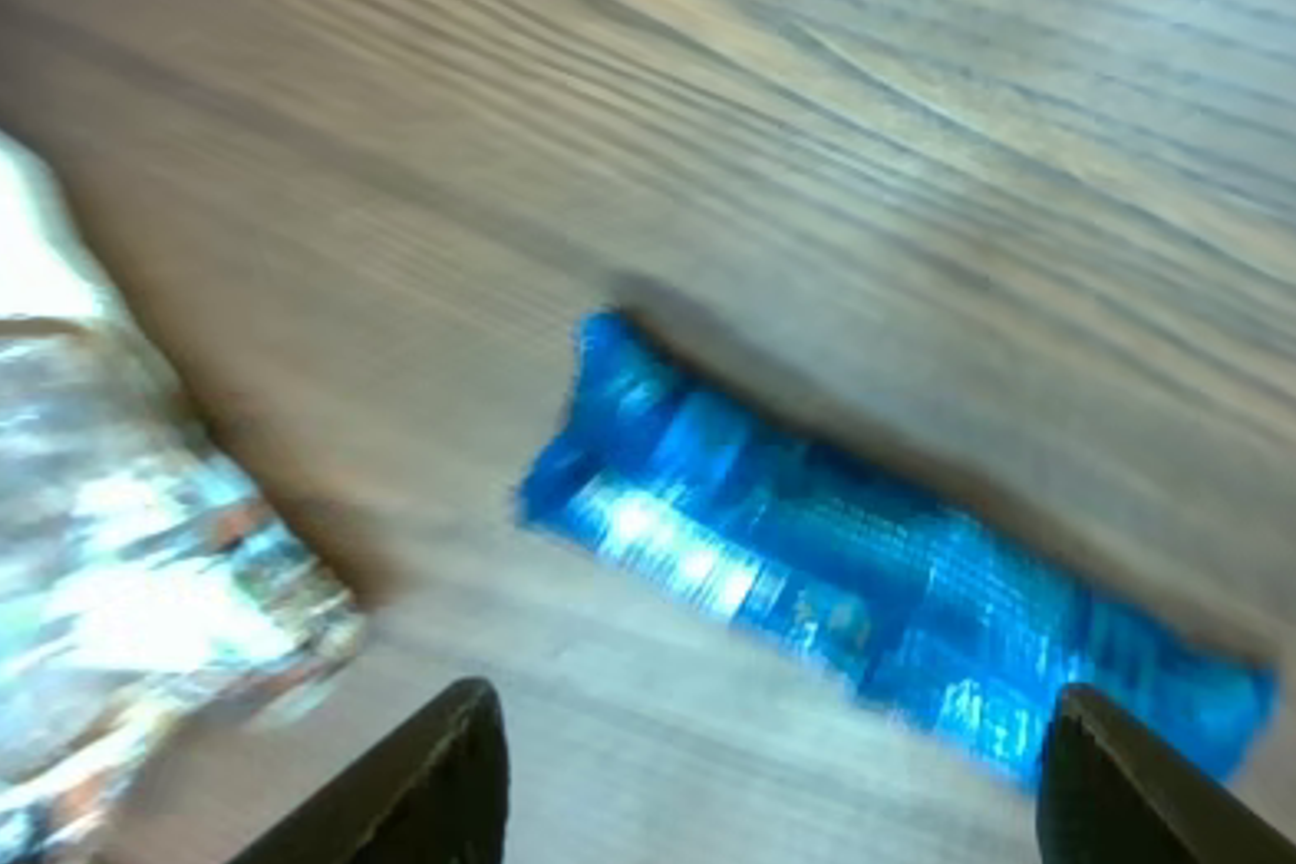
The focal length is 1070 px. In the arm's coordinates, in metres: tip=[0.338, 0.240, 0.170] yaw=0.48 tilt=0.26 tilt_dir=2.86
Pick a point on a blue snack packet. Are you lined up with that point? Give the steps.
Blue snack packet: at (789, 539)
Where the gripper would land: (909, 312)
Gap right in the image ≈ -0.025 m
Gap up in the image ≈ -0.053 m
Image right, in the arm's axes = (cos(yaw), sin(yaw)) = (cos(0.48), sin(0.48)) = (0.887, 0.462)
Image up, in the arm's axes = (-sin(yaw), cos(yaw)) = (-0.462, 0.887)
Move = gap right * image right + gap up * image up = -0.025 * (0.887, 0.462) + (-0.053) * (-0.462, 0.887) = (0.002, -0.059) m
Target = tip + move = (0.338, 0.240) + (0.002, -0.059) = (0.340, 0.181) m
Length of the move = sqrt(0.002^2 + (-0.059)^2) = 0.059 m
Lined up (within 0.02 m)? 0.059 >= 0.02, so no
